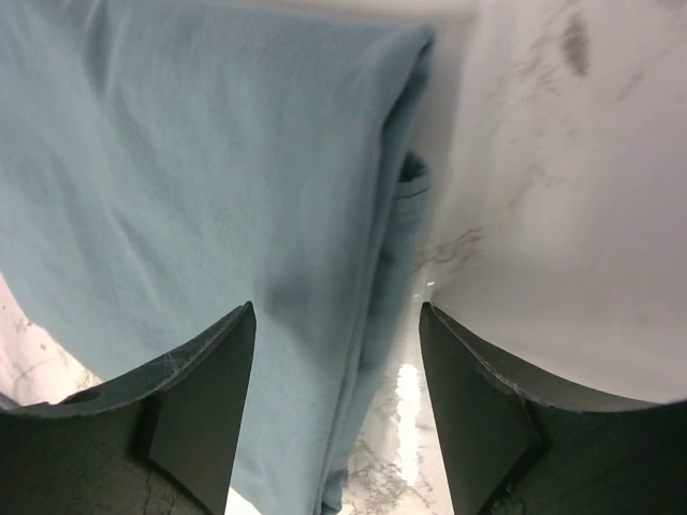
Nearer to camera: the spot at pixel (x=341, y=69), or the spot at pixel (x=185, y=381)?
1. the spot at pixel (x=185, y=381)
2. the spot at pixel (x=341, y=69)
1. the spot at pixel (x=185, y=381)
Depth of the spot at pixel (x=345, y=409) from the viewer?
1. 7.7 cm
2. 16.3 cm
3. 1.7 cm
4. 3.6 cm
2. 16.3 cm
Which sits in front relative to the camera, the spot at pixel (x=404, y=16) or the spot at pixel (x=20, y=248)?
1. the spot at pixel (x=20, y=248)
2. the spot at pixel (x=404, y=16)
2. the spot at pixel (x=404, y=16)
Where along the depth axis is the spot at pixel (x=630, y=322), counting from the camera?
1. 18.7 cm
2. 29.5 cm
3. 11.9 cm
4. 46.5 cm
3. 11.9 cm
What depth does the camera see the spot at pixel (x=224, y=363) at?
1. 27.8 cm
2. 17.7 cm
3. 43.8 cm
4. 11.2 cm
4. 11.2 cm
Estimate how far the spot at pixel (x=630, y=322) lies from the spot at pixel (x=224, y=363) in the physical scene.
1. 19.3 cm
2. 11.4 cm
2. 11.4 cm
